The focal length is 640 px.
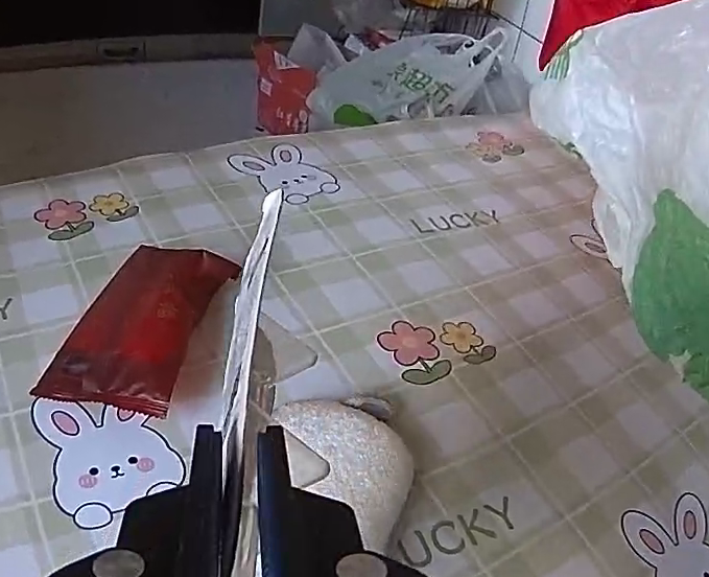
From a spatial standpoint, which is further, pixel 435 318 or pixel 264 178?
pixel 264 178

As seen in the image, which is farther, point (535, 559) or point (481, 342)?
point (481, 342)

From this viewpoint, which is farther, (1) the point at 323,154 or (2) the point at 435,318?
(1) the point at 323,154

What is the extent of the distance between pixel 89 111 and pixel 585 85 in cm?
169.9

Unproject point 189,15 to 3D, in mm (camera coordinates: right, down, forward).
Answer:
(-500, -873, 1867)

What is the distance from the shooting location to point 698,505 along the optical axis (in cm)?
36.0

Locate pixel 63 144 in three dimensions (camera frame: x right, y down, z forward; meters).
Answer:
(-0.712, -0.360, 1.446)

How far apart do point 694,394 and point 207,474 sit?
44.8 centimetres

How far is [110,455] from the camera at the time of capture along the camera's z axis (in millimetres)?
314

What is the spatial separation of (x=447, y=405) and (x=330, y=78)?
1.175 metres

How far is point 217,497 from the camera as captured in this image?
9.8cm

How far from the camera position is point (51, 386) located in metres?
0.336

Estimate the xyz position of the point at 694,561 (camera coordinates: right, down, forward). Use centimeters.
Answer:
(21.4, 16.2, 32.7)

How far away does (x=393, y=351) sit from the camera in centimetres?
41.8

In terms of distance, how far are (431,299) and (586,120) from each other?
341 millimetres

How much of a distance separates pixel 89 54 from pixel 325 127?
0.949 metres

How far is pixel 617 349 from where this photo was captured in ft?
1.518

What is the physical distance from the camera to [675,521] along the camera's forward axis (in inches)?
13.75

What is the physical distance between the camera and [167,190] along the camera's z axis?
51.1cm

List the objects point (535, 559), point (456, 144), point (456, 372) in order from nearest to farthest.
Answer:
point (535, 559)
point (456, 372)
point (456, 144)

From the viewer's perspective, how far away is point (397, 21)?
1551mm

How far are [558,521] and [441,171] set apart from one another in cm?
37.4

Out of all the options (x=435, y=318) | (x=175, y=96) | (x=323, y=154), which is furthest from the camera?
(x=175, y=96)
